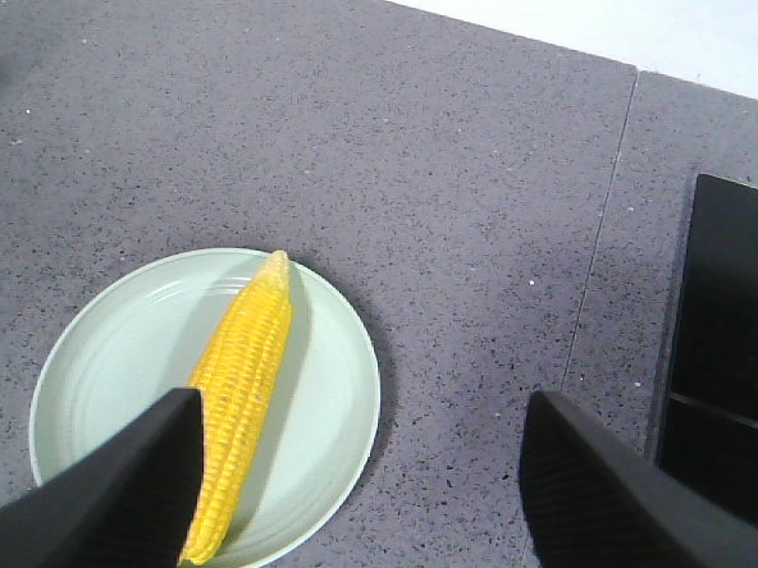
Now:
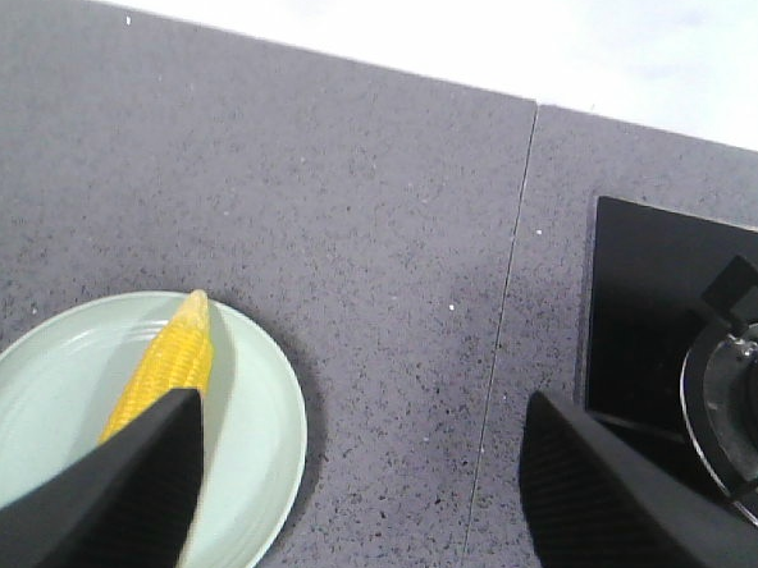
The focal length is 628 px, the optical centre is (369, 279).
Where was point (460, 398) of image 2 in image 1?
[534, 376]
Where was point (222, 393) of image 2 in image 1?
[298, 352]
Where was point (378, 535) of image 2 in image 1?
[444, 503]
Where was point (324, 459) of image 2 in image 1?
[394, 425]
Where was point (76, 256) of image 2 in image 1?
[162, 207]
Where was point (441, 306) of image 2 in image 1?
[520, 280]
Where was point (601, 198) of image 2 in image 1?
[700, 176]
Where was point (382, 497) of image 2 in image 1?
[449, 467]
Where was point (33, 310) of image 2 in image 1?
[122, 257]
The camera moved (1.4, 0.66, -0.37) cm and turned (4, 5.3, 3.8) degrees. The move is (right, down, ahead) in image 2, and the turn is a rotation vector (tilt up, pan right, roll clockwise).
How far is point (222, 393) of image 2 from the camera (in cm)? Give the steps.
Match in image 1: (298, 352)
Lens distortion: small
Corrected for the turn = (298, 352) rotated by (-4, -5.3, -3.8) degrees = (244, 405)
Shift in x = 244 − 222 = 22 px
Pixels from centre = 244 − 369 = -125 px
Depth = (focal length × move right − pixels from centre × move ahead) ÷ shift = (628 × 1.4 − (-125) × (-0.37)) ÷ 22 = (879.2 − 46.25) ÷ 22 = 832.95 ÷ 22 = 37.9 cm
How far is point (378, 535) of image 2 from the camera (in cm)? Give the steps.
Match in image 1: (444, 503)
Lens distortion: small
Corrected for the turn = (444, 503) rotated by (-4, -5.3, -3.8) degrees = (403, 548)
Shift in x = 403 − 378 = 25 px
Pixels from centre = 403 − 369 = 34 px
Depth = (focal length × move right − pixels from centre × move ahead) ÷ shift = (628 × 1.4 − 34 × (-0.37)) ÷ 25 = (879.2 − (-12.58)) ÷ 25 = 891.78 ÷ 25 = 35.7 cm
